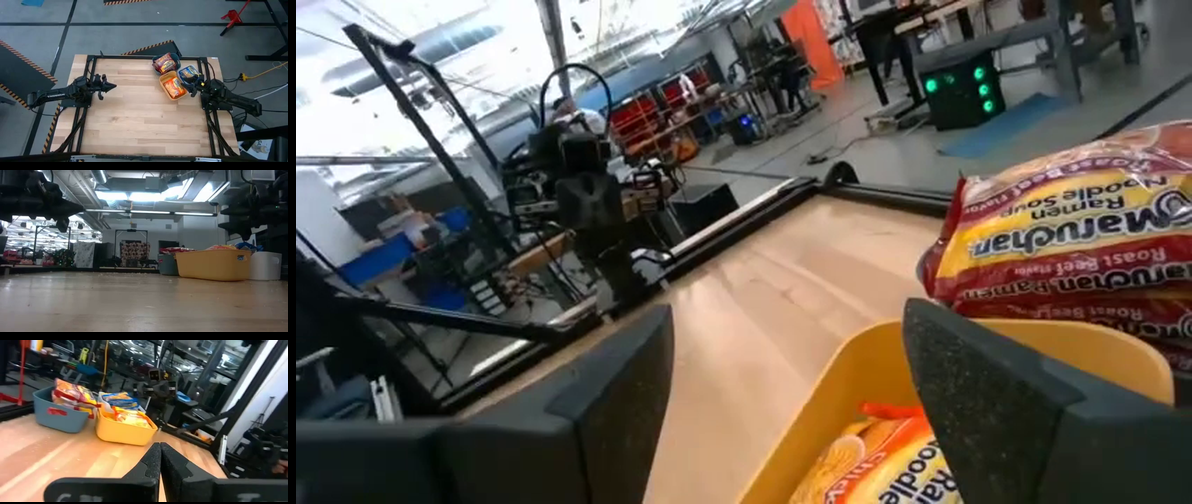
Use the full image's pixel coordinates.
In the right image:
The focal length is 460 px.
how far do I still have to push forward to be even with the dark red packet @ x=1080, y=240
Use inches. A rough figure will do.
4

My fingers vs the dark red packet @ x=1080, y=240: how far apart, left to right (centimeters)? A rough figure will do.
right: 15

